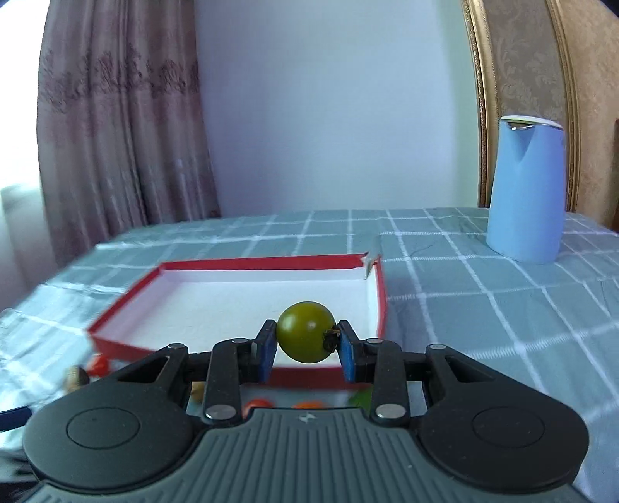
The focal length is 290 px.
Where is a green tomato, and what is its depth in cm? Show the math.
Pixel: (301, 325)
Edges: (299, 361), (309, 301)
Apparent span = sqrt((309 - 299)^2 + (361 - 301)^2) = 61 px
Actual span: about 2.8 cm
Distance = focal length * actual span / apparent span = 290 * 2.8 / 61 = 13.3 cm
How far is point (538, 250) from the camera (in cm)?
35.2
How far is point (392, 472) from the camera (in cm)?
3.9
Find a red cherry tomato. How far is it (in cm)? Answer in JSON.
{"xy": [97, 367], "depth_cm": 22.7}
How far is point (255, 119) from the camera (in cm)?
118.0
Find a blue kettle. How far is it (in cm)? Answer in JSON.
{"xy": [527, 201], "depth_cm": 34.6}
